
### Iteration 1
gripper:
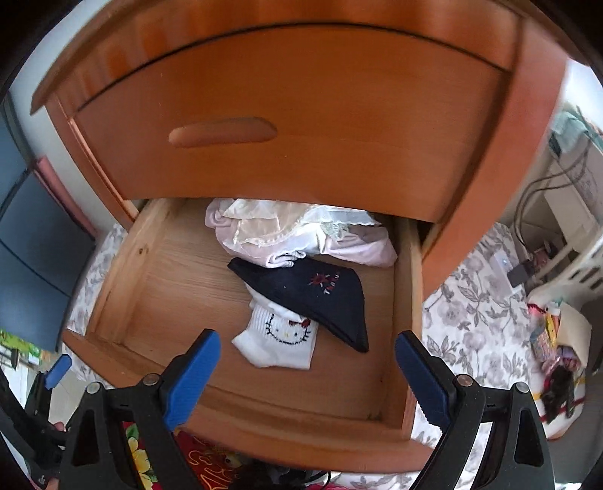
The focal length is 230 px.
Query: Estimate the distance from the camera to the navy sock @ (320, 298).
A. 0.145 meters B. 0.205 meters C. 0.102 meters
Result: B.

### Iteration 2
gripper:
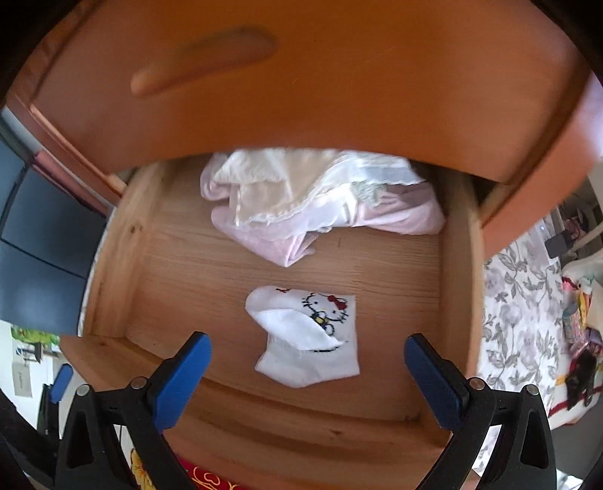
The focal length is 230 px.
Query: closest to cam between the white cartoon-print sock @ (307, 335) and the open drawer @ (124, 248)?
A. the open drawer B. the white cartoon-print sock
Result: B.
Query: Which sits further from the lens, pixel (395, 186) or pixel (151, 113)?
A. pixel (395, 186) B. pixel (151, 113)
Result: A.
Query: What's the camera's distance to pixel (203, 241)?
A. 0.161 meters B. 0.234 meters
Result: B.
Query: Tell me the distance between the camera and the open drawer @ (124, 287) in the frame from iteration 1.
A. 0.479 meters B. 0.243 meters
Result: B.

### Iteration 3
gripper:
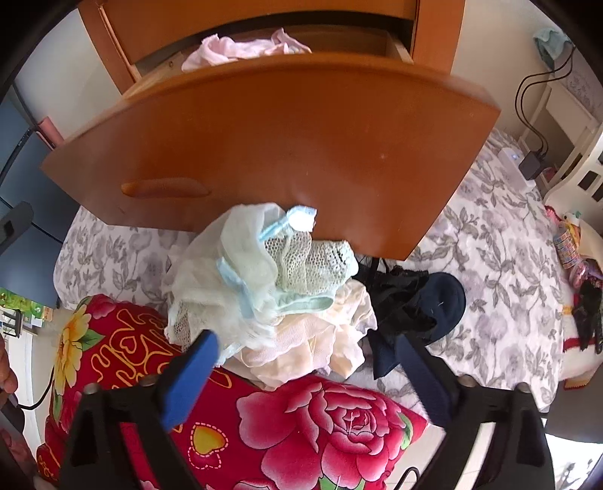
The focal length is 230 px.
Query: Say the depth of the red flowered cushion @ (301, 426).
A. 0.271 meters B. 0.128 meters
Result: B.
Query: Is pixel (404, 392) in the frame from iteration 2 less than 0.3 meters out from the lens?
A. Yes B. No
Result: A.
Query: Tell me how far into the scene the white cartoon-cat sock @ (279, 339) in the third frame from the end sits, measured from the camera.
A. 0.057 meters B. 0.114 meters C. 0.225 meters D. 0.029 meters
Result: C.
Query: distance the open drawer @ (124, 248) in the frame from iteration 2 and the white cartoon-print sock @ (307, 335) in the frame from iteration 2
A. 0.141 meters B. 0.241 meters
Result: B.
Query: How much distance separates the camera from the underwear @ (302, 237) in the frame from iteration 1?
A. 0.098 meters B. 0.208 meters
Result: B.
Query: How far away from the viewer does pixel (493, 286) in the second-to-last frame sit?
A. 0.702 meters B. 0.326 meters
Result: B.
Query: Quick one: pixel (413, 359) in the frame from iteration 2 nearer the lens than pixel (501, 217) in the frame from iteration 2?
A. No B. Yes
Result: B.
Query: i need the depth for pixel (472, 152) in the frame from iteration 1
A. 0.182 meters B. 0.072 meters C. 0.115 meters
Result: C.
